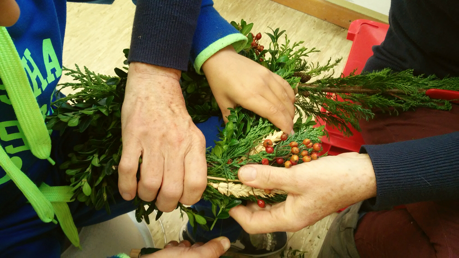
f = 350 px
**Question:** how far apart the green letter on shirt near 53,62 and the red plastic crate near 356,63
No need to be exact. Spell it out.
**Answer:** Twenty-four inches

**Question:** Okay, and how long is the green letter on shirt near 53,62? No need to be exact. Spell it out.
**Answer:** Two inches

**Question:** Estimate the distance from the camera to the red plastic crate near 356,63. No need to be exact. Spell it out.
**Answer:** Thirty inches

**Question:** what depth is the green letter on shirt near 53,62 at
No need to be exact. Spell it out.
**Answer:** Seventeen inches

